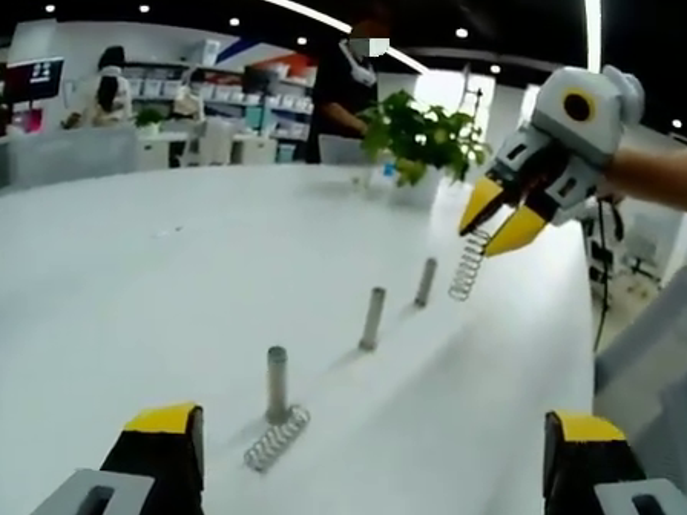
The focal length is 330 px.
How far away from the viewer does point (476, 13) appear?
3.00 metres

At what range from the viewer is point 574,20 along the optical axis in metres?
2.19

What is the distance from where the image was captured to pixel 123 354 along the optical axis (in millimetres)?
217

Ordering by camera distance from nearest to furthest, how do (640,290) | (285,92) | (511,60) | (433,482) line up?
(433,482) → (640,290) → (511,60) → (285,92)

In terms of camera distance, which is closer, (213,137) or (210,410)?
(210,410)

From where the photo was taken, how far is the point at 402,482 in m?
0.16

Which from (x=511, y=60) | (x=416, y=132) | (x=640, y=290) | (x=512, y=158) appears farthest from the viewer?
(x=511, y=60)

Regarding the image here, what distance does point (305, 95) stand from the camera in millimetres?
4967

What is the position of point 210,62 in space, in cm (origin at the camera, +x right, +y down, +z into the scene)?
(-209.5, -293.3, 400.1)

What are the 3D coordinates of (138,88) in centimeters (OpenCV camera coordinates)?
(-293.3, -233.3, 342.9)

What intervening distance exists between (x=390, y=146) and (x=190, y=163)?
2.30m

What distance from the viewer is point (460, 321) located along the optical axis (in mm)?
349

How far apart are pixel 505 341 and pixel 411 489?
8.66 inches

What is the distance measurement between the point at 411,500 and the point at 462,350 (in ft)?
0.58

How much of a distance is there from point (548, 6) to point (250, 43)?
436.1 centimetres

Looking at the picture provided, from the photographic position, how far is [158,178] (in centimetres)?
84.7

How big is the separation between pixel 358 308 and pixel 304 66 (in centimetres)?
578.3

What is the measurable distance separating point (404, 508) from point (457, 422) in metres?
0.09

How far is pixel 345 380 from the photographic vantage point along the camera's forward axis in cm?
24.3

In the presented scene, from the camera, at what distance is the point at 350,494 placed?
0.15m

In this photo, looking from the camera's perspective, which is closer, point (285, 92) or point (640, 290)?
point (640, 290)

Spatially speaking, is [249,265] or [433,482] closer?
[433,482]

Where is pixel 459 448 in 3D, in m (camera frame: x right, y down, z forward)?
(0.076, 0.131, 0.185)
